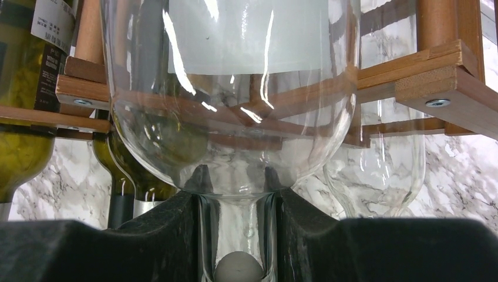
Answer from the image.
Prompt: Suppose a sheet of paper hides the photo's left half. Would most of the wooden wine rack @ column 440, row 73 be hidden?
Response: no

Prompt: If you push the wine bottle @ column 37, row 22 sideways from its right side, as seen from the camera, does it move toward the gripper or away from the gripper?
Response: away from the gripper

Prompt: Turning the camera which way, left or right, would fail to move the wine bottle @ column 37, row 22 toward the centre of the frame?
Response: right

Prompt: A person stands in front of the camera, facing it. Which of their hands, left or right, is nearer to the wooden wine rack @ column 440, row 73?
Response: left

